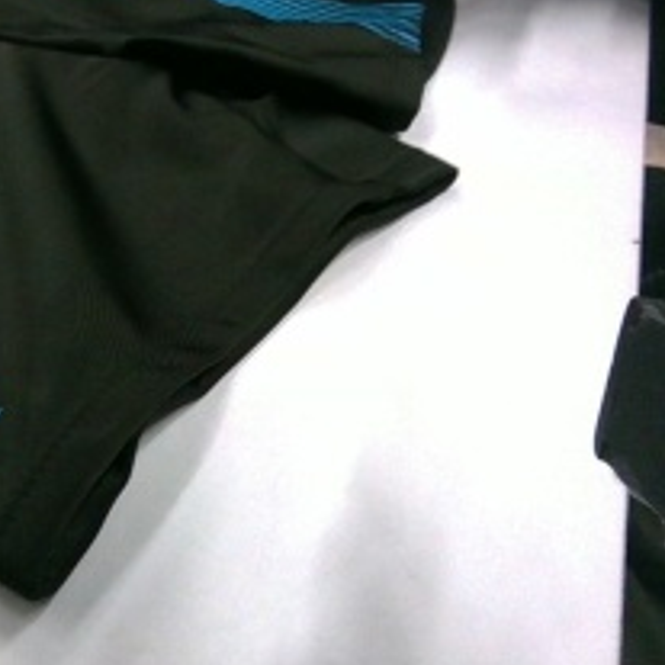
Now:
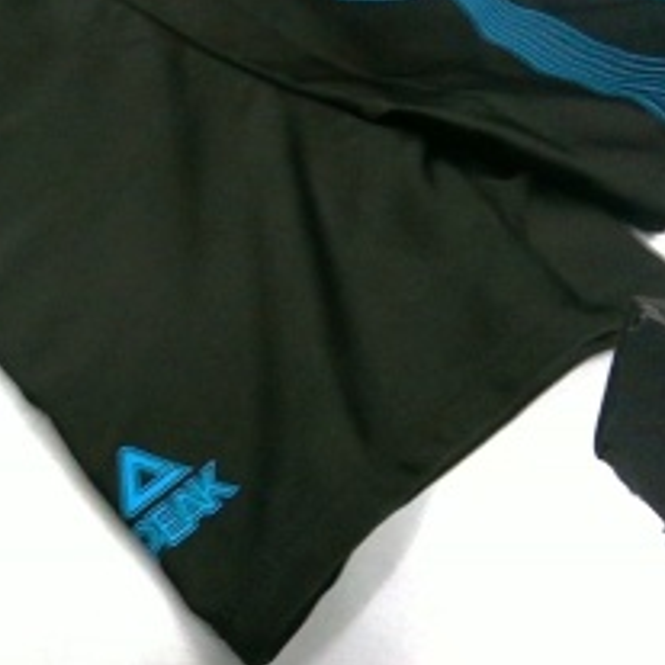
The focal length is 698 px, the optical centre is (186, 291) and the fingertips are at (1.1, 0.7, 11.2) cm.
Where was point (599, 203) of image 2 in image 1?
[344, 113]
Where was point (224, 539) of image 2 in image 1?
out of view
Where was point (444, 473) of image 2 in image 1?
[242, 359]
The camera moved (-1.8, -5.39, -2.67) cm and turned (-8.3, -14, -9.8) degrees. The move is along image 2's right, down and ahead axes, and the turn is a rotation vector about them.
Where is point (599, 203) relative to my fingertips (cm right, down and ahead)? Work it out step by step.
Match in image 1: (344, 113)
Lens distortion: small
Without the rotation = (344, 113) rotated by (8.3, 14, 9.8) degrees = (594, 27)
Disparity in y = 27 − 203 = -176 px
Pixels from centre = 27 − 291 = -264 px
Depth = (focal length × move down − pixels from centre × move ahead) ÷ disparity = (698 × (-5.39) − (-264) × (-2.67)) ÷ (-176) = (-3762.22 − 704.88) ÷ (-176) = -4467.1 ÷ (-176) = 25.4 cm
Right of the camera = (x − centre x) × depth ÷ focal length = (599 − 186) × 25.4 ÷ 698 = 15.0 cm
Down from the camera = (y − centre y) × depth ÷ focal length = (203 − 291) × 25.4 ÷ 698 = -3.2 cm
Offset = (right, down, depth) − fingertips = (15.0, -3.2, 25.4) − (1.1, 0.7, 11.2) = (13.9, -3.9, 14.2) cm
Would the fingertips close on that exact spot? no
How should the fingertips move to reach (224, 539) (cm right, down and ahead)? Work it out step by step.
Match in image 1: out of view, so can't triangulate
Depth ≈ 17.9 cm
Right of the camera = (x − centre x) × depth ÷ focal length = (224 − 186) × 17.9 ÷ 698 = 1.0 cm
Down from the camera = (y − centre y) × depth ÷ focal length = (539 − 291) × 17.9 ÷ 698 = 6.4 cm
Offset = (right, down, depth) − fingertips = (1.0, 6.4, 17.9) − (1.1, 0.7, 11.2) = (-0.1, 5.7, 6.7) cm
Would the fingertips close on that exact spot? no
